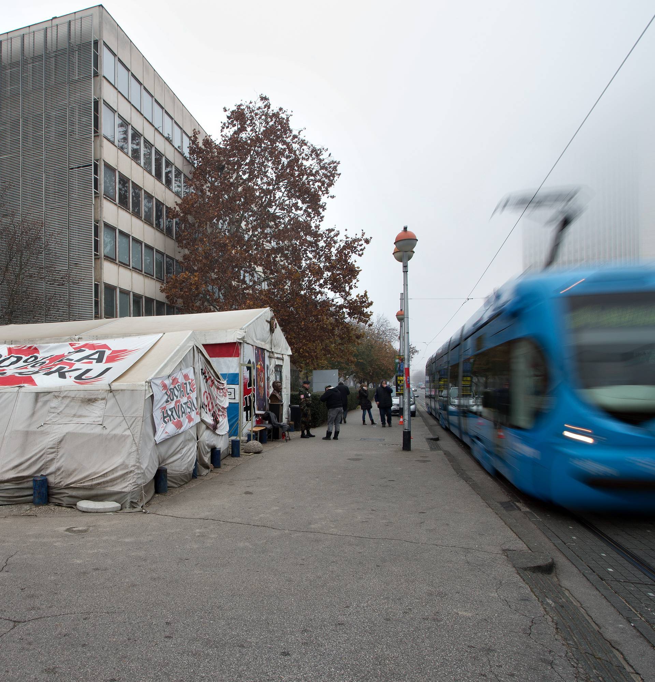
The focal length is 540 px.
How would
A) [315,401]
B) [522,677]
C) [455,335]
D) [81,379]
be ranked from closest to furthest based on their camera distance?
[522,677] → [81,379] → [455,335] → [315,401]

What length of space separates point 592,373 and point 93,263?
70.4 feet

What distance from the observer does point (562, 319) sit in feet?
20.4

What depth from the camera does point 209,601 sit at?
13.0ft

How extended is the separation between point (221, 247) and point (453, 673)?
77.9 ft

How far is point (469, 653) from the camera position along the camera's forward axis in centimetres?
319

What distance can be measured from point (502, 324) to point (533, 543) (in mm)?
3698

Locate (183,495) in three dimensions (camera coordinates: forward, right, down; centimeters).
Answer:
(795, -211, 227)

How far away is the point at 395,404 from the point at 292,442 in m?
15.8

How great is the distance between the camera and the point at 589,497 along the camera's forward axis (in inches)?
223

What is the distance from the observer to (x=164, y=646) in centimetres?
326

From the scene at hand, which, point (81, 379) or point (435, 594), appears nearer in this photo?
point (435, 594)

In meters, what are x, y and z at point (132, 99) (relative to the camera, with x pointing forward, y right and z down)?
(25.70, -9.24, -11.42)

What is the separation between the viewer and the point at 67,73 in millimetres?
23469

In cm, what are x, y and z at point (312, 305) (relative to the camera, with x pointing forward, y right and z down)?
(2491, -70, -165)

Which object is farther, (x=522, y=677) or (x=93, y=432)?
(x=93, y=432)

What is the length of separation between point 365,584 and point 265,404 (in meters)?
12.3

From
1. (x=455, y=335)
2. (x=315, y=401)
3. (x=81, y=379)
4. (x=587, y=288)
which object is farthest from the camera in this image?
(x=315, y=401)

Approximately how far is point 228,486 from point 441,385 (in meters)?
12.7

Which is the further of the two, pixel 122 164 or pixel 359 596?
pixel 122 164

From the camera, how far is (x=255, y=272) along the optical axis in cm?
2620

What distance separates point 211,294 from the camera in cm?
2595

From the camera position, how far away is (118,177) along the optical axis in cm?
2428
